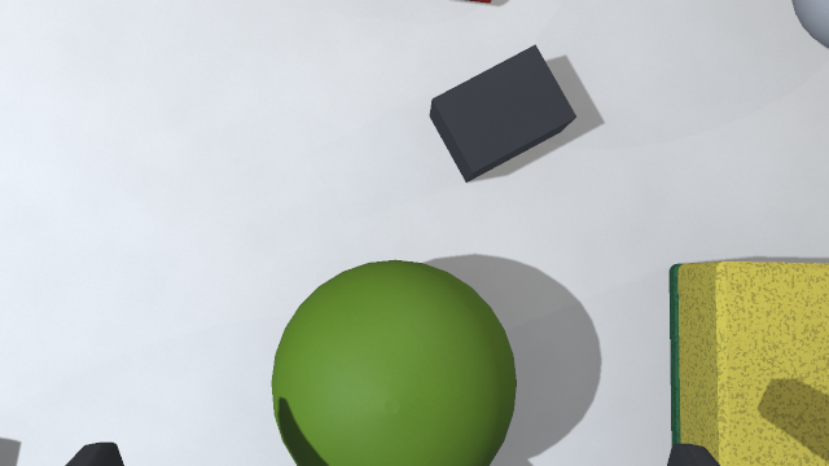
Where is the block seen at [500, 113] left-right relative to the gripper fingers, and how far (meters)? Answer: right: 0.031 metres
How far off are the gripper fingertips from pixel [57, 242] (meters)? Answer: about 0.162 metres
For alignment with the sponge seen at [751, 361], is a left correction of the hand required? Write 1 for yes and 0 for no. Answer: 0
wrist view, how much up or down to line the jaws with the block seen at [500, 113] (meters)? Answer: up: 0.037 metres
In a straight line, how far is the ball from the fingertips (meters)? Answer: about 0.027 metres
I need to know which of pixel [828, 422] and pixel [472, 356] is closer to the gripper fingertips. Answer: pixel [472, 356]
